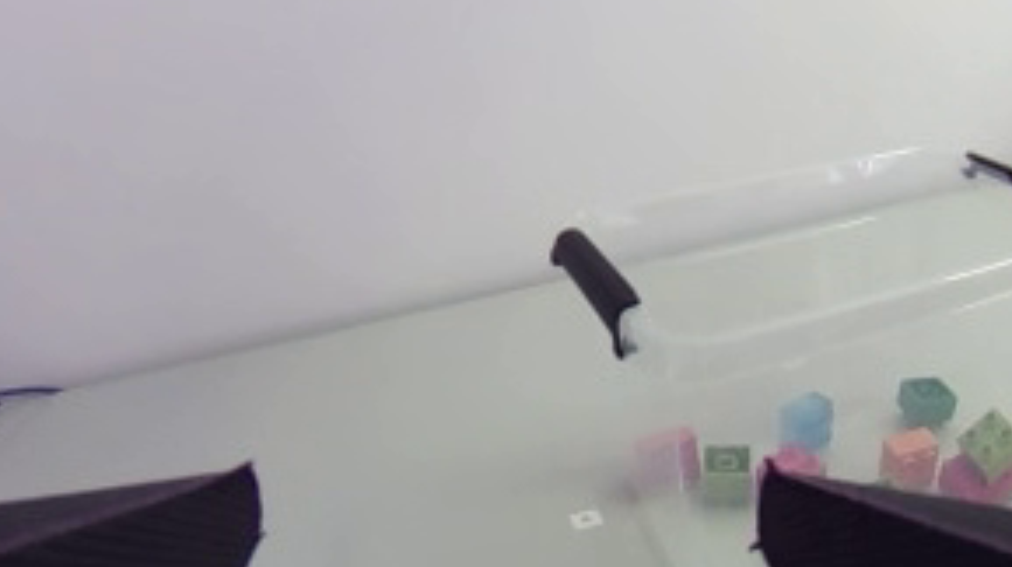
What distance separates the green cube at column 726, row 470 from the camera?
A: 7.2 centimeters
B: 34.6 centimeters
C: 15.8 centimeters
B
